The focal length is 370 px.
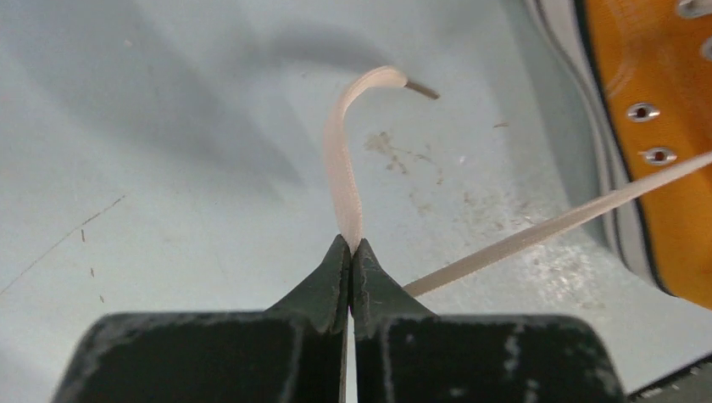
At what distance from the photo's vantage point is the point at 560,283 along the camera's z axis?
0.692 ft

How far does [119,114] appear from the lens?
142 millimetres

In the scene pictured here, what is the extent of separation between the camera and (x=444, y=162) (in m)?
0.169

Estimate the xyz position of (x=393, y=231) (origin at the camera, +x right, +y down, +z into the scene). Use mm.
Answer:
(19, 15, 181)

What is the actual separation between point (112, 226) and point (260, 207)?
65 millimetres

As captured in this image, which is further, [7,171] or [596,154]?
[596,154]

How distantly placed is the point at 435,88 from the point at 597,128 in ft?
0.258

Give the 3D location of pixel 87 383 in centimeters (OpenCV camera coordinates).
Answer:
(-2.2, 1.5, 3.0)

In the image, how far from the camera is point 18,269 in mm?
162

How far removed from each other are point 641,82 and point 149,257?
21.2 cm

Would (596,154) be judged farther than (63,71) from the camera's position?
Yes

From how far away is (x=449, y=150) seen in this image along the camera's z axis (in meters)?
0.167

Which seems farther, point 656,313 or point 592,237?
point 656,313

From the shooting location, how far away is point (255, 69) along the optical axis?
14.2 cm

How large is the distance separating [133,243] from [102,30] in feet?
0.288

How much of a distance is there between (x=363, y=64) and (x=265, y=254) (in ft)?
0.322

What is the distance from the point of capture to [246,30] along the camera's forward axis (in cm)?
13.6

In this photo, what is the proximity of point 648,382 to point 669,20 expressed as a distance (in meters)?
0.266

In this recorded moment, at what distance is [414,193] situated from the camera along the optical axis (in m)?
0.174

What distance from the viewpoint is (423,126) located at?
0.161 m

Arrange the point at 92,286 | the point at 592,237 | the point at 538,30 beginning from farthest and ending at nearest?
the point at 592,237 → the point at 92,286 → the point at 538,30

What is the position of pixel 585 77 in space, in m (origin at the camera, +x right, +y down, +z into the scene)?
(0.092, -0.050, 0.144)

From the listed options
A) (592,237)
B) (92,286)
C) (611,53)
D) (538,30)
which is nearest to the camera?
(611,53)
